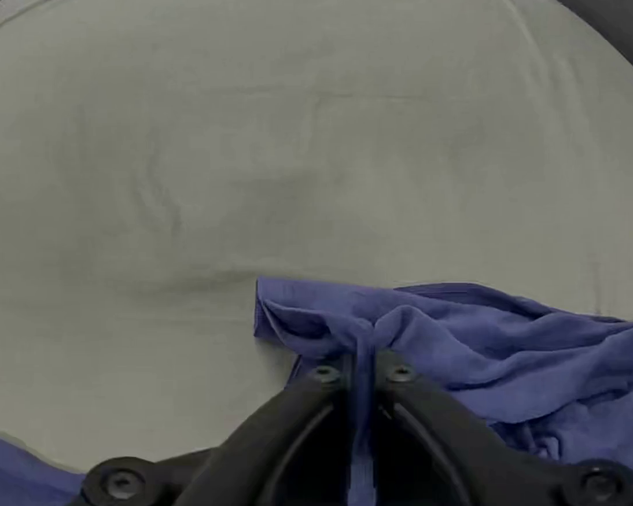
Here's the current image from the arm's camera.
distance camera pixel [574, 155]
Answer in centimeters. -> Around 31.5 centimeters.
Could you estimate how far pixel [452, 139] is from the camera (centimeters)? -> Around 30.4 centimeters.
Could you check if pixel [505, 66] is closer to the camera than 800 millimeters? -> Yes.
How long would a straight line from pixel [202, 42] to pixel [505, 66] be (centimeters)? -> Around 45.1 centimeters.
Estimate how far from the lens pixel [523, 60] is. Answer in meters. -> Around 0.417 meters.
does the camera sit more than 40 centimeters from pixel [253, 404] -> No.
